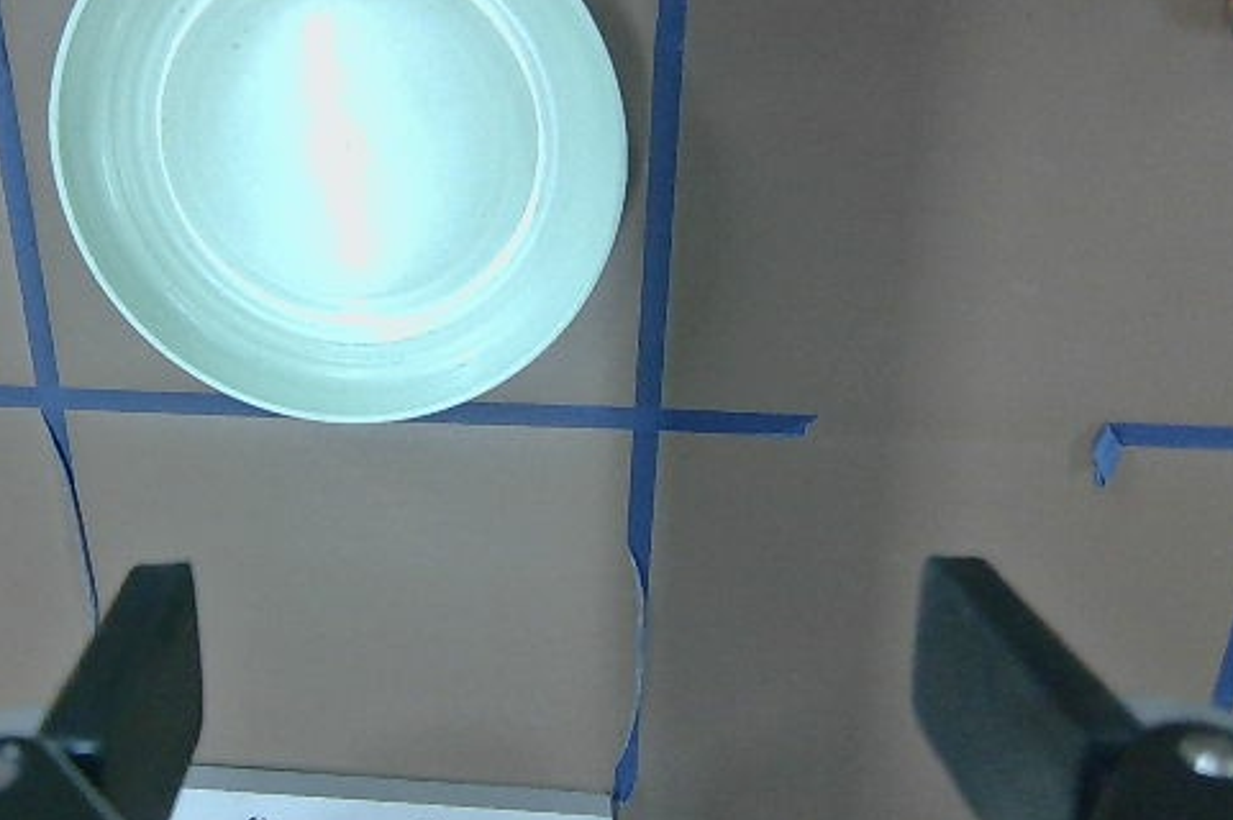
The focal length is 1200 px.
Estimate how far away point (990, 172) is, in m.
0.41
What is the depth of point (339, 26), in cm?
40.3
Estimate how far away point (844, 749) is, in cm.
51.1
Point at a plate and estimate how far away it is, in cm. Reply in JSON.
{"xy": [337, 119], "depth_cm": 41.6}
